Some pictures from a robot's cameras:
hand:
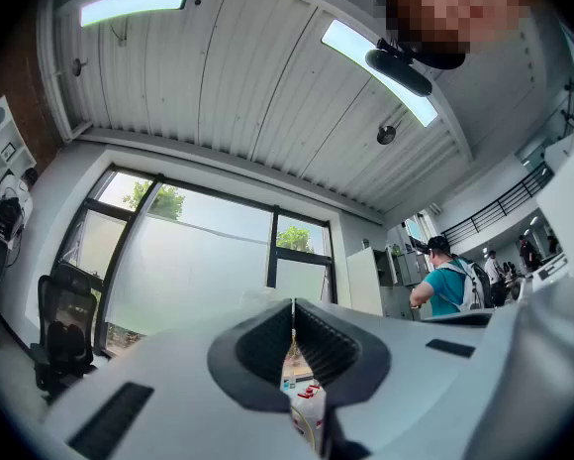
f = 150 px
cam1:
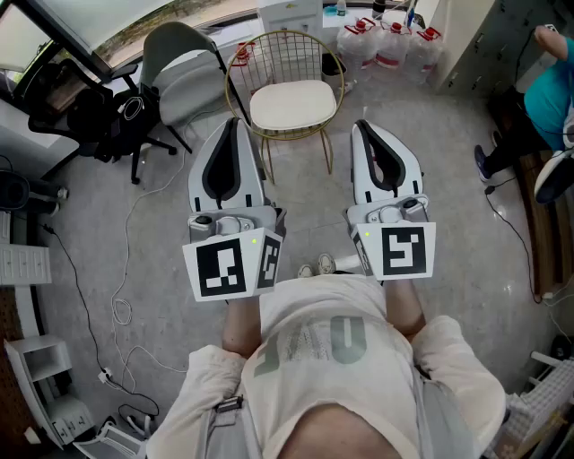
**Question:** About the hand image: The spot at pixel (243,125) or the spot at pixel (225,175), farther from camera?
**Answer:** The spot at pixel (225,175)

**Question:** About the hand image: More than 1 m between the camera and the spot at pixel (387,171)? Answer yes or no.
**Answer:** Yes

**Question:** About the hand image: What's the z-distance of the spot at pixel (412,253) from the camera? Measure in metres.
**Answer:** 1.54 m

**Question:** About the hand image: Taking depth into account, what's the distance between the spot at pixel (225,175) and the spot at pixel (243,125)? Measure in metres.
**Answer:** 0.61 m

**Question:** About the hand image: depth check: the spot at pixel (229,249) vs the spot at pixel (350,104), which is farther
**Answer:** The spot at pixel (229,249)

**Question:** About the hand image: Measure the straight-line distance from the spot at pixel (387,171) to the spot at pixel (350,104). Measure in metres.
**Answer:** 1.10 m

